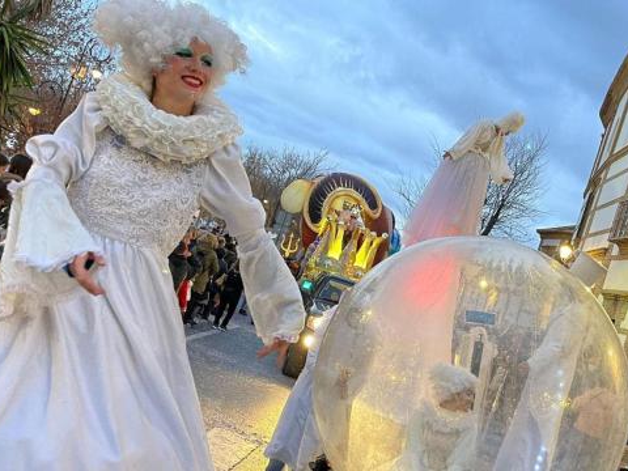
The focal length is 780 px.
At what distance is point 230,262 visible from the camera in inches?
546

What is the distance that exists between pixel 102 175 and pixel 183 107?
0.44 metres

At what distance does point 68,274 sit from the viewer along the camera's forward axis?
2.13 meters

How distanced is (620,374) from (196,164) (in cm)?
162

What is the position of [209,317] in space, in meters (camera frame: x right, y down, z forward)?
(-1.90, 1.49, 14.17)

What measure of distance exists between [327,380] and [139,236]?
3.00ft

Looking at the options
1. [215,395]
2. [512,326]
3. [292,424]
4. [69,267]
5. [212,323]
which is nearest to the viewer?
[69,267]

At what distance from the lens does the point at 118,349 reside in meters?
2.26

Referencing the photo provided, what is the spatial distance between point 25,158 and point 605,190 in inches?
781

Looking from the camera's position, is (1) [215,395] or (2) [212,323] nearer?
(1) [215,395]

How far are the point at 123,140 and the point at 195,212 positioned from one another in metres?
0.38

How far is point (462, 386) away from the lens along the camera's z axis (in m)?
2.55

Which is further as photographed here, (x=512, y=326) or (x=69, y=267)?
(x=512, y=326)

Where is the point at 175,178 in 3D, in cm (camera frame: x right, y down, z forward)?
(-47, -19, 264)

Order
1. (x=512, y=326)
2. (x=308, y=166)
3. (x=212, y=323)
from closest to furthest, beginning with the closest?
(x=512, y=326)
(x=212, y=323)
(x=308, y=166)

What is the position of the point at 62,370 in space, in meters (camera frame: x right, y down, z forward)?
(-0.69, 0.37, 2.13)

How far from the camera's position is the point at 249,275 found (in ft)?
9.68

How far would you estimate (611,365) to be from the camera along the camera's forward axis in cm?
260

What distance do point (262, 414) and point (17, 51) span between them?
8.33 meters

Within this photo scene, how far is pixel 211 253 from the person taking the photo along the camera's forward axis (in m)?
11.9

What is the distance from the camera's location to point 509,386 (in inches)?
99.0

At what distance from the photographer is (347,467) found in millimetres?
2866

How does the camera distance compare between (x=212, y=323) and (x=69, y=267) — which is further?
(x=212, y=323)
